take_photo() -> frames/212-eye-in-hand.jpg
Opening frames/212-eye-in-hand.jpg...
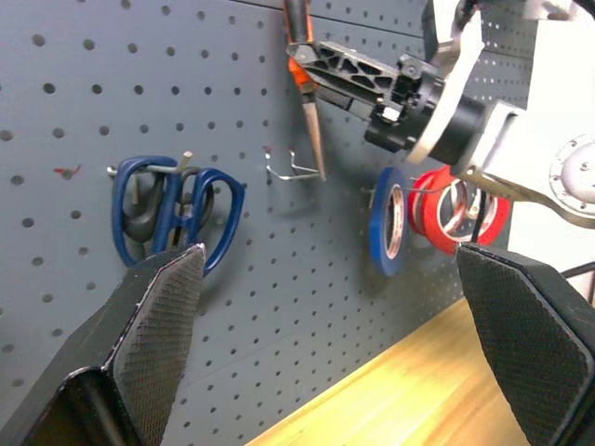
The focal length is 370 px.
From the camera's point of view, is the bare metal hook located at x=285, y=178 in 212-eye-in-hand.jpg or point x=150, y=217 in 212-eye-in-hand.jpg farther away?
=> bare metal hook located at x=285, y=178 in 212-eye-in-hand.jpg
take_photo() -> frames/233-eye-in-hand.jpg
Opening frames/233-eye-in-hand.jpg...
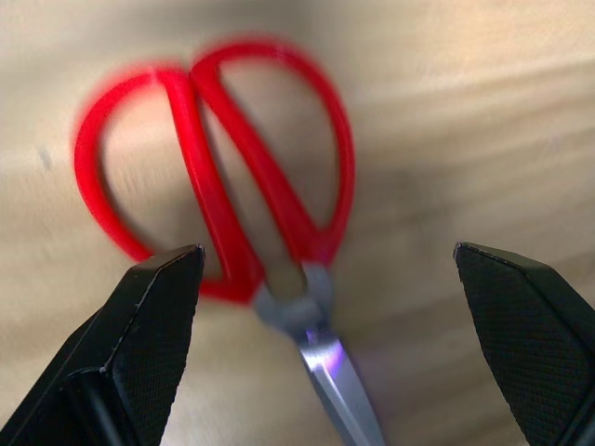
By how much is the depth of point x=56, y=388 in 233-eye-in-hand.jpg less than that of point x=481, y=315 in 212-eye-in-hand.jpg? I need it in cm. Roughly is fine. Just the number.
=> 4
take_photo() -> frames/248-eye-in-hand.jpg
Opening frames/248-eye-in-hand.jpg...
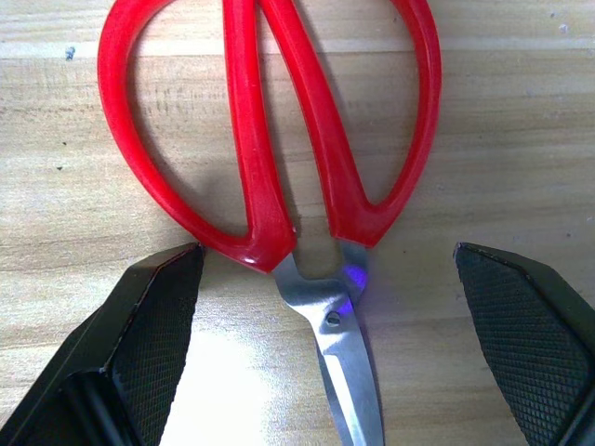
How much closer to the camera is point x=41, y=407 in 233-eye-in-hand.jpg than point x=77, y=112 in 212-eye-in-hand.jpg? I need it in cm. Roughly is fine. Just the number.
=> 16
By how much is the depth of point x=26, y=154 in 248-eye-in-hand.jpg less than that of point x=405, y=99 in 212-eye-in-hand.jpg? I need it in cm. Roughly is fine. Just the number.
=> 14
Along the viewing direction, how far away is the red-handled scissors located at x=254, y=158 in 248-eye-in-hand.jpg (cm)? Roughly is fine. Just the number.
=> 10
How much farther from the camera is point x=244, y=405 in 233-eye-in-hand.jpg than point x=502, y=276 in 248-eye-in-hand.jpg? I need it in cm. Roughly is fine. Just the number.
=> 4
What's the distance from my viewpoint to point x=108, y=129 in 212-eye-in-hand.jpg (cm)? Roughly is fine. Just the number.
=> 22
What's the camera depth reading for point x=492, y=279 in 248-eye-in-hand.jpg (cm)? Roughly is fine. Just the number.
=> 9
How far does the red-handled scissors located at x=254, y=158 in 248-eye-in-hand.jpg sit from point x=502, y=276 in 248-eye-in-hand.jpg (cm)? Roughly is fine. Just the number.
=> 7
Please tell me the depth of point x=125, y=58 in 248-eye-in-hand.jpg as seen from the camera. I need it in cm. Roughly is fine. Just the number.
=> 10
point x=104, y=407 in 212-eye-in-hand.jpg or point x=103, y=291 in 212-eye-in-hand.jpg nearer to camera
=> point x=104, y=407 in 212-eye-in-hand.jpg
